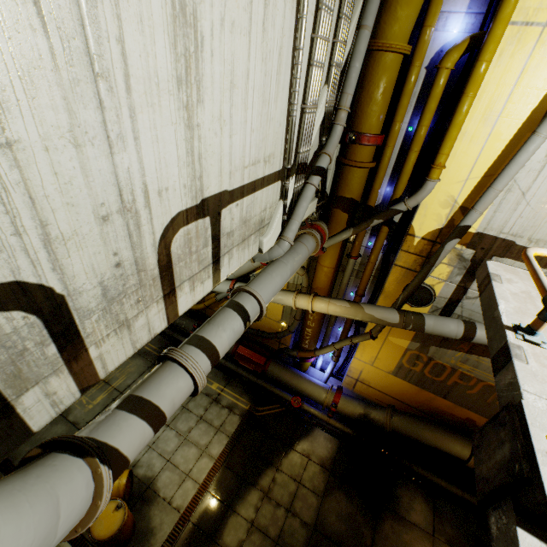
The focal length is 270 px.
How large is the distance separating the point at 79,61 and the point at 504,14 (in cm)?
626

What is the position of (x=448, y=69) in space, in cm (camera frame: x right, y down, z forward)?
(338, -394, 529)

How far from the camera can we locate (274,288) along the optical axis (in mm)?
4590

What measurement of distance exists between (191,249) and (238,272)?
6.38 m

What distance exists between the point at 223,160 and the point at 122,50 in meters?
1.39

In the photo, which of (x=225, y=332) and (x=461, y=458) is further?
(x=461, y=458)

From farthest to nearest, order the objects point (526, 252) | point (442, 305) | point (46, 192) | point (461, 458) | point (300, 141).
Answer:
1. point (461, 458)
2. point (442, 305)
3. point (300, 141)
4. point (526, 252)
5. point (46, 192)

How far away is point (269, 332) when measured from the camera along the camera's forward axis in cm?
1140

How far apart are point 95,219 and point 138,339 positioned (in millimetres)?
1418

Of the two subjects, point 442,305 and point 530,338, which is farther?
point 442,305

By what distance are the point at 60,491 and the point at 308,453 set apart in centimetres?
899

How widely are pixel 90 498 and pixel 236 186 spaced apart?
3204 millimetres

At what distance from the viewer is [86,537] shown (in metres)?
6.84

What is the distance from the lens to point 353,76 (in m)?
5.09

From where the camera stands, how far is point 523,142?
17.2 feet

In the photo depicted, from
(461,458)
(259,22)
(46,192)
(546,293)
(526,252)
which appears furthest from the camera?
(461,458)

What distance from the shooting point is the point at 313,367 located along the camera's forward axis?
11.9m

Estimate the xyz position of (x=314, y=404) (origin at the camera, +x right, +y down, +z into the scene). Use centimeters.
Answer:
(156, 495, 1032)

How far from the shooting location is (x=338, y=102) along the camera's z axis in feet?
17.4

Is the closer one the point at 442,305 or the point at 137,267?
the point at 137,267

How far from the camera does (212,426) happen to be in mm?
9305

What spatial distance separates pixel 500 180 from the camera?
5.25m

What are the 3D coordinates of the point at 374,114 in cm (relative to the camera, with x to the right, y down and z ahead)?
(221, -346, 596)
